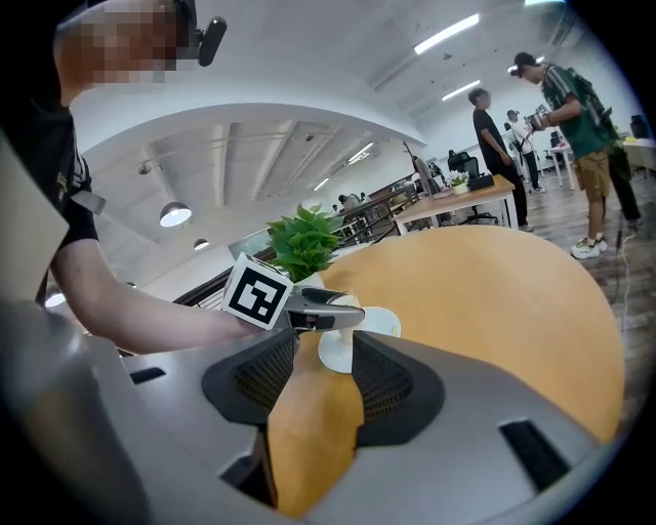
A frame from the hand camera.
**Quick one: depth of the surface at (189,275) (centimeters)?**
Somewhere near 467.0 centimeters.

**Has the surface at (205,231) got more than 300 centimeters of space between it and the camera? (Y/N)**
Y

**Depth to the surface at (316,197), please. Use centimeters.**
604.2 centimeters from the camera.

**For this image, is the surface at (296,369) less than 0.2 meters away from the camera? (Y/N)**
N

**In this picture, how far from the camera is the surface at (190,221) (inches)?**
About 184.6 inches.

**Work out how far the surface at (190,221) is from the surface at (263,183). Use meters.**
I'd say 3.218 meters.

